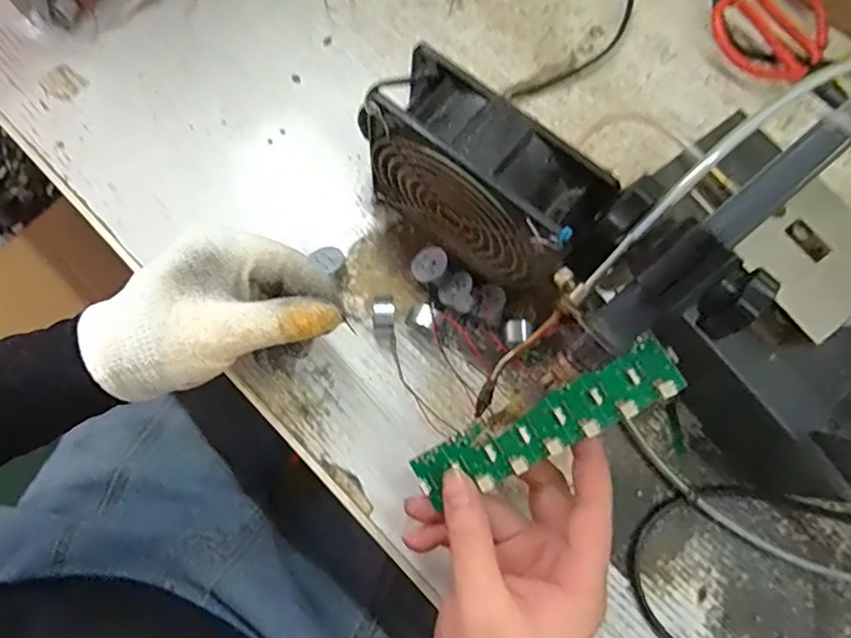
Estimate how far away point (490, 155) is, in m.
0.291
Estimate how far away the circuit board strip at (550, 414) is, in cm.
27.9
